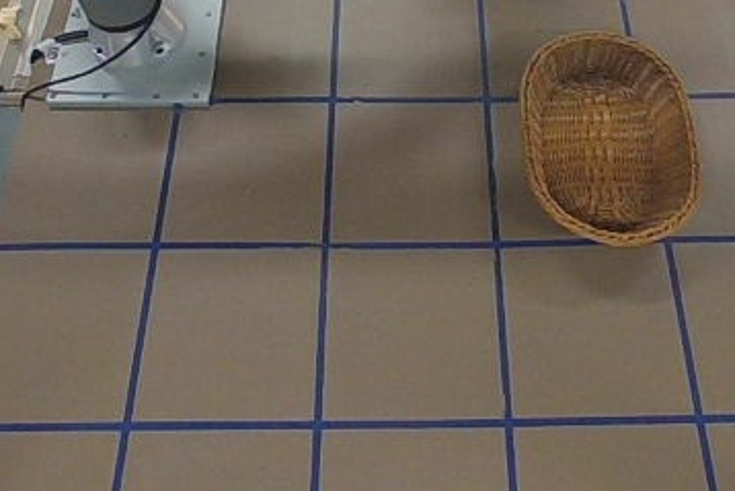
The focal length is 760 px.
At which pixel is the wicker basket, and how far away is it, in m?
(610, 126), 1.133 m
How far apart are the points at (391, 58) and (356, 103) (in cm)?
10.0
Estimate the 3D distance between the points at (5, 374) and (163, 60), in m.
0.498
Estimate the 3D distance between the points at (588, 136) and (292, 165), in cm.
44.0
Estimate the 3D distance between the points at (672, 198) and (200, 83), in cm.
72.1
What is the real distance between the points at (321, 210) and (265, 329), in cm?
18.3
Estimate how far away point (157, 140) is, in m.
1.148
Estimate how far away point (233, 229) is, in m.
1.076
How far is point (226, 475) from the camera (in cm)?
91.9
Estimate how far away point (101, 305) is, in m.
1.022
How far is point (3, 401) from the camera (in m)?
0.959
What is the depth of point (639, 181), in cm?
108.9
